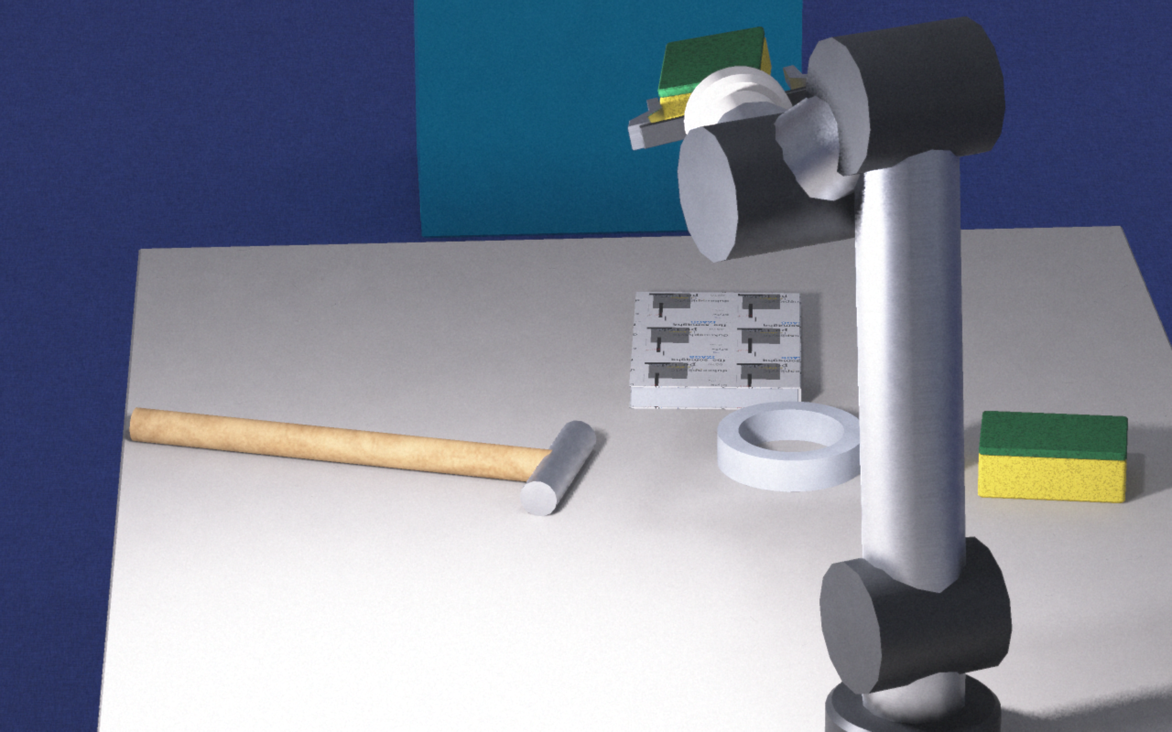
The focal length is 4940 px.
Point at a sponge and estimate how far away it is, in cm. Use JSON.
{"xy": [1053, 457], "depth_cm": 347.4}
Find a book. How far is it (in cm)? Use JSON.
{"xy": [715, 349], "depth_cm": 369.9}
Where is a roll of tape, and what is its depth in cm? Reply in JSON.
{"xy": [789, 465], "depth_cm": 349.8}
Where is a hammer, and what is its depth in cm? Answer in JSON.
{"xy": [382, 449], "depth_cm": 353.1}
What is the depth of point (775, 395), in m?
3.638
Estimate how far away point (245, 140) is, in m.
5.904
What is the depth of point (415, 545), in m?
3.425
